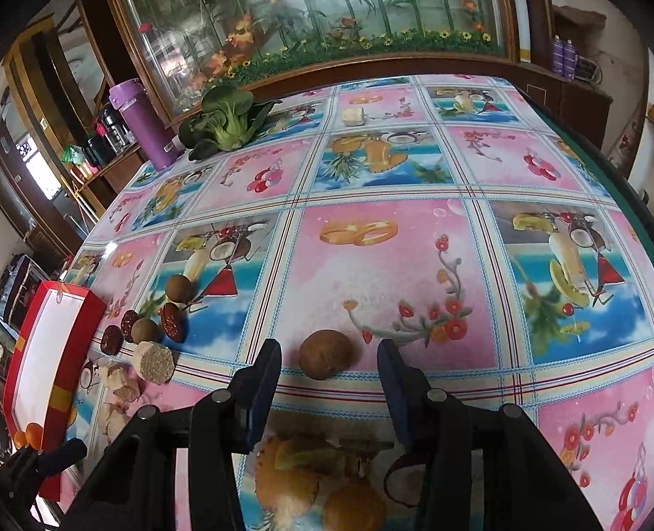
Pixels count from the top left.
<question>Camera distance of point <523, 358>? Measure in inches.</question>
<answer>4.0 inches.</answer>
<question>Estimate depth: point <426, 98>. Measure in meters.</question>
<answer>0.319 meters.</answer>
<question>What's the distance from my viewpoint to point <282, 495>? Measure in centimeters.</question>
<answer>8.8 centimeters.</answer>
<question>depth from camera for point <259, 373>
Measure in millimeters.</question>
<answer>89 millimeters.</answer>
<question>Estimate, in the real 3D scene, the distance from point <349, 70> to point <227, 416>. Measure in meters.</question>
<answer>1.229 meters.</answer>
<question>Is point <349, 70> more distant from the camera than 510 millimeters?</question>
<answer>Yep.</answer>
